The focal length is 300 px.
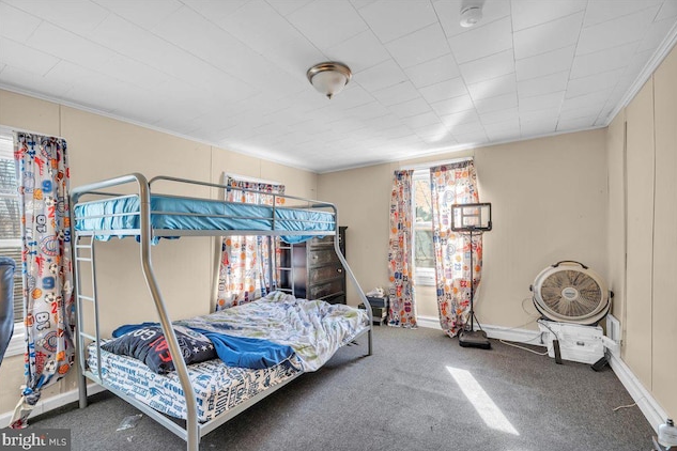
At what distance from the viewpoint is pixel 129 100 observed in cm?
240

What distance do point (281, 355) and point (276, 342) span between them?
10.2 inches

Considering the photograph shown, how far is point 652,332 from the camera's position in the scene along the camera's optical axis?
6.75 feet

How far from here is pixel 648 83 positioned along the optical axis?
210cm

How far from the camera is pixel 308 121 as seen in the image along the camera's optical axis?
2.87 m

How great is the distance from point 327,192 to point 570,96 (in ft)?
11.0

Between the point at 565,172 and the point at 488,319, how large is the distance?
1.88 meters

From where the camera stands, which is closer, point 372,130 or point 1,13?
point 1,13

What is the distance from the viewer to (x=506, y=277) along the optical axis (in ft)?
11.7

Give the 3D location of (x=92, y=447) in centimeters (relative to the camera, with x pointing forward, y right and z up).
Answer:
(184, -149, -135)

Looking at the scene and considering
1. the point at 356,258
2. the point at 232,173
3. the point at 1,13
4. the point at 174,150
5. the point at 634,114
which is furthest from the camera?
the point at 356,258

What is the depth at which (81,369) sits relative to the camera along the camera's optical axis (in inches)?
91.4

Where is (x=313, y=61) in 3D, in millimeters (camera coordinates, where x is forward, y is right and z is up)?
(1877, -152, 1020)

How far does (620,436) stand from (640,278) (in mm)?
1138

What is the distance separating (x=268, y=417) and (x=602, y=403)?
246cm

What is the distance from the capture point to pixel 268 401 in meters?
2.35

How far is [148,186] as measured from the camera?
1618mm

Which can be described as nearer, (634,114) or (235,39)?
(235,39)

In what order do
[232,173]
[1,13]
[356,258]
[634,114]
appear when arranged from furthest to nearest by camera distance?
[356,258] > [232,173] > [634,114] > [1,13]

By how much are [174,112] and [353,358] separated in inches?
113

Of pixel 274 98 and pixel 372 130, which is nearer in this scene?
pixel 274 98

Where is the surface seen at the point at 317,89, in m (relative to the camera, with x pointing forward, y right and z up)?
(2.09, -0.15, 0.94)

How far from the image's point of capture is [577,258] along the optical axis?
326cm
